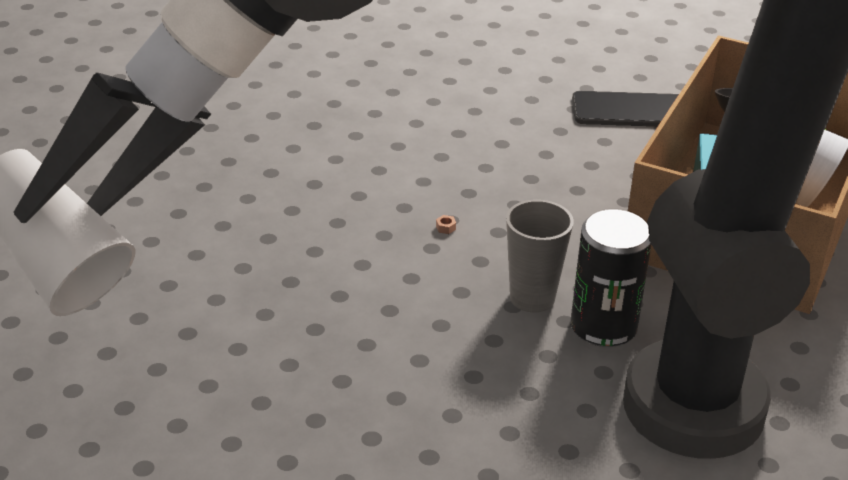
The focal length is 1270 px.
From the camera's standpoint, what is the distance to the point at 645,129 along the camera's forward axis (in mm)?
1546

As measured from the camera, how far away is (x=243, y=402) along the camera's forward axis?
1.164 m

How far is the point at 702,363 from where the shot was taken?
3.562 ft

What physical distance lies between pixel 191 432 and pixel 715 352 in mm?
463

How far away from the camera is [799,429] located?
1.151 metres

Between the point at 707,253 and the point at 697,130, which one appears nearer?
the point at 707,253

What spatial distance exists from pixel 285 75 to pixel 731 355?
30.24 inches

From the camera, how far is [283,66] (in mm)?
1649

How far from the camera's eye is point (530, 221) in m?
1.265

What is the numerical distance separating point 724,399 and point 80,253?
0.575 meters

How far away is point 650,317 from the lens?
1270 mm

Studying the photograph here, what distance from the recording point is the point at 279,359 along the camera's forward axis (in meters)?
1.211

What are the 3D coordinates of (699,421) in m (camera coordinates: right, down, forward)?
(0.240, 0.158, 1.108)

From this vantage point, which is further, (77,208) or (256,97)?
(256,97)

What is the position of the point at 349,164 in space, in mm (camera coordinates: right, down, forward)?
(-86, -87, 1474)

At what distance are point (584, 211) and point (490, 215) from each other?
105mm

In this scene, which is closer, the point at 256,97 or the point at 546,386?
the point at 546,386
